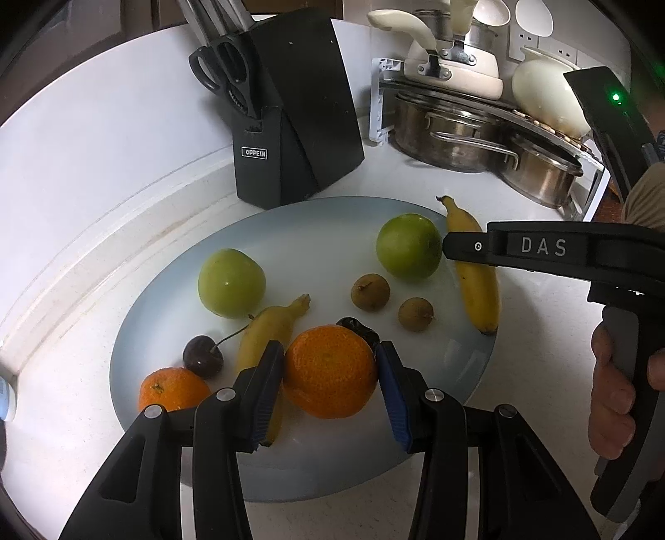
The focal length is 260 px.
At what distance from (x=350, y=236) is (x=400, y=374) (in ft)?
0.539

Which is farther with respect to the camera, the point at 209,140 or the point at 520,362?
the point at 209,140

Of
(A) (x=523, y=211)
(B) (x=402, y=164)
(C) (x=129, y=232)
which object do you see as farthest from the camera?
(B) (x=402, y=164)

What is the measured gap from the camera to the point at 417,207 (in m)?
0.230

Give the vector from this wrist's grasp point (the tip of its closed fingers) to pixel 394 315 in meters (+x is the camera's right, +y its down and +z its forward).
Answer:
(0.046, -0.012, 0.045)

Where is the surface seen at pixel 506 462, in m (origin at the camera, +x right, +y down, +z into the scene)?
(0.047, 0.048, 0.042)

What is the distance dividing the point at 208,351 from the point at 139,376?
0.214ft

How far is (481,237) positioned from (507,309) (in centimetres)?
10.0

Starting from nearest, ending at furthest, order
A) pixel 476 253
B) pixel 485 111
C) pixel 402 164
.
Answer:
1. pixel 476 253
2. pixel 485 111
3. pixel 402 164

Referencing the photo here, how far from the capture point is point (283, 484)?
0.096 m

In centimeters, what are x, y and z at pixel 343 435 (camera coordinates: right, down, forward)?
(0.7, 8.4, 12.2)

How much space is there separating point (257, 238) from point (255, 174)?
0.270 ft

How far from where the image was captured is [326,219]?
23.8 centimetres

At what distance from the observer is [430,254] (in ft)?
0.551

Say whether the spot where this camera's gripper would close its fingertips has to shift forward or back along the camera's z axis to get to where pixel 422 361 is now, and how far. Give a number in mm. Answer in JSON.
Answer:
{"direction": "forward", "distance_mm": 20}

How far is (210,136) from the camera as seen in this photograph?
25.1 cm

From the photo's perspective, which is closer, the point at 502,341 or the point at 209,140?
the point at 502,341

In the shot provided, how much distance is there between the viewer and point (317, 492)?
9.0 centimetres

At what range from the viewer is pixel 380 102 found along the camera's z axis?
0.339m

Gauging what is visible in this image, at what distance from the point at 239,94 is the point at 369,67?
326mm

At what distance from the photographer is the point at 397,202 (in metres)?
0.236

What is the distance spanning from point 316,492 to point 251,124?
0.963 ft

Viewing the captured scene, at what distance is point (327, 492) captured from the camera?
8.9 cm

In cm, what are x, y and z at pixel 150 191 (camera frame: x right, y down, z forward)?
(-20.8, -10.5, 22.9)

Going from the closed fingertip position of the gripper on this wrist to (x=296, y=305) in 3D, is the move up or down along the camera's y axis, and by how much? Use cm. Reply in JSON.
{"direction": "up", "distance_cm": 1.9}

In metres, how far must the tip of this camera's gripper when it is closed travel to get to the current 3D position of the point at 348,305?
0.058
